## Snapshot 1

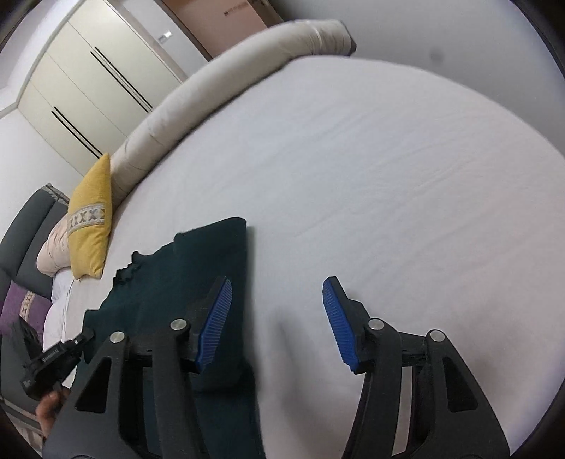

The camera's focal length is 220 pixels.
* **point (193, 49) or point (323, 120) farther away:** point (193, 49)
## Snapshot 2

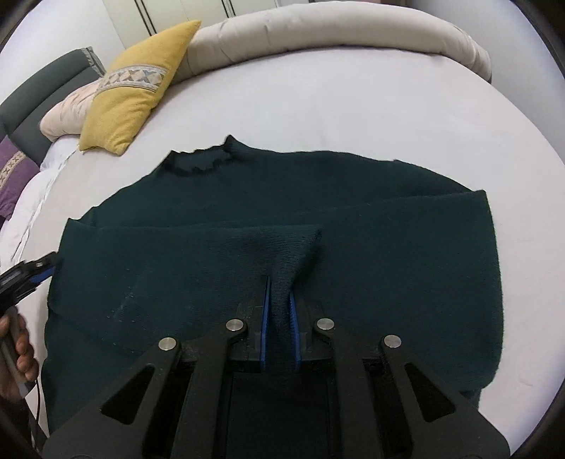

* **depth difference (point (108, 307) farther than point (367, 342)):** 7.5 centimeters
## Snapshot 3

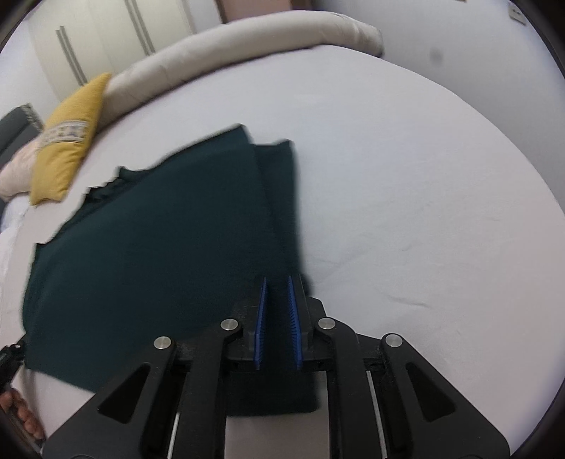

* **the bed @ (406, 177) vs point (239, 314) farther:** the bed @ (406, 177)
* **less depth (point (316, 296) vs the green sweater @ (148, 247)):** point (316, 296)
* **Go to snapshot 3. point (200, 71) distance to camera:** 50.6 centimeters
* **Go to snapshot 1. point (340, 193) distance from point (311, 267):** 7.1 centimeters
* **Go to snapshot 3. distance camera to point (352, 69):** 34.9 centimeters
